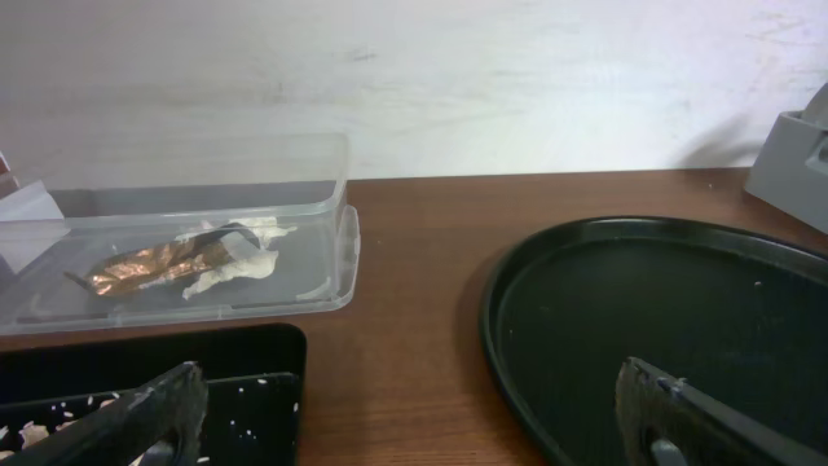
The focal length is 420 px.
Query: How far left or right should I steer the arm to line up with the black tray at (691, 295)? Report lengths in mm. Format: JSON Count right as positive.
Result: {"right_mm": 249}
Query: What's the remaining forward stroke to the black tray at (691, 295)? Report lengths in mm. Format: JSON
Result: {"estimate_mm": 244}
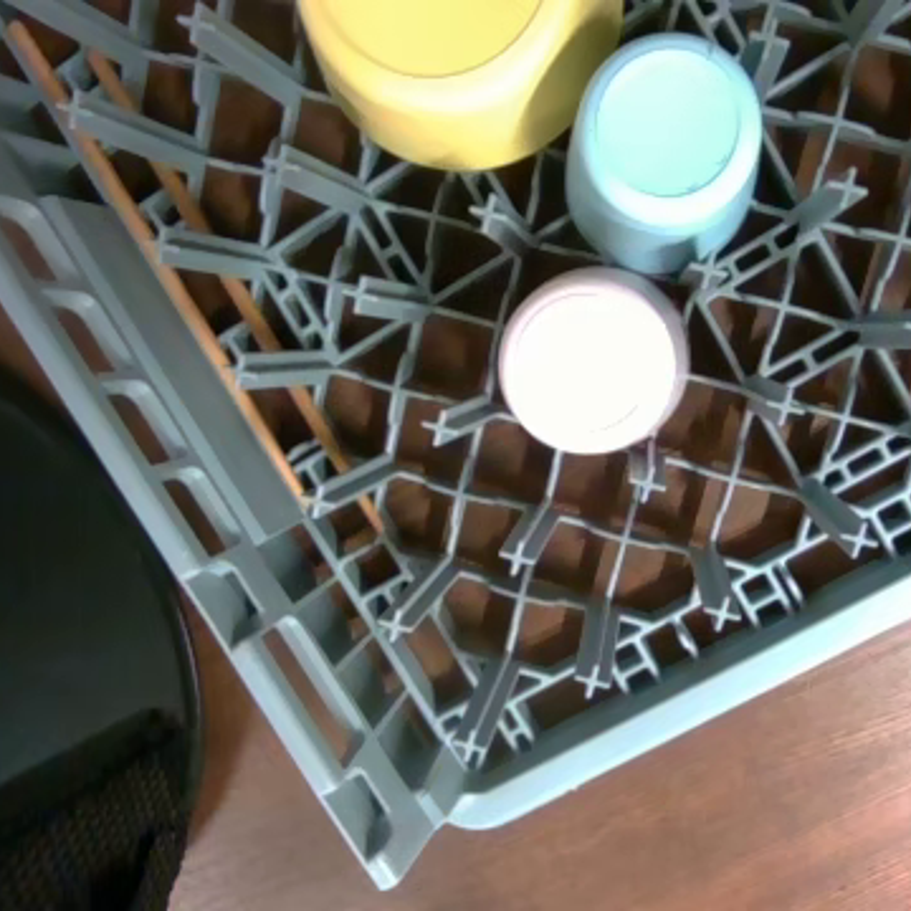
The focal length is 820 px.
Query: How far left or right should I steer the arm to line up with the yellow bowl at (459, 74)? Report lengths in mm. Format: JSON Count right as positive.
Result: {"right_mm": -40}
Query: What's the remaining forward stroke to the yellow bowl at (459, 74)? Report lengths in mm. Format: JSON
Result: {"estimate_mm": 225}
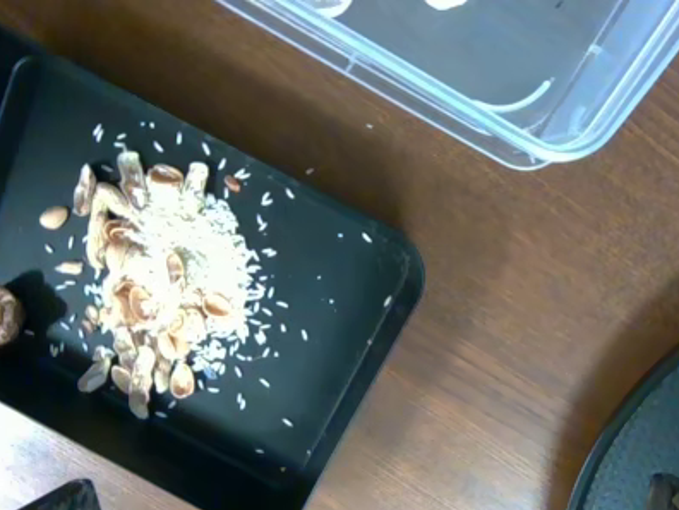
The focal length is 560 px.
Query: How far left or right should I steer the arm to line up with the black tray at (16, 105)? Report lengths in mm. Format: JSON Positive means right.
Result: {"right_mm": -202}
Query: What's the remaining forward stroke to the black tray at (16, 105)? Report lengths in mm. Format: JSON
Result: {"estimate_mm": 256}
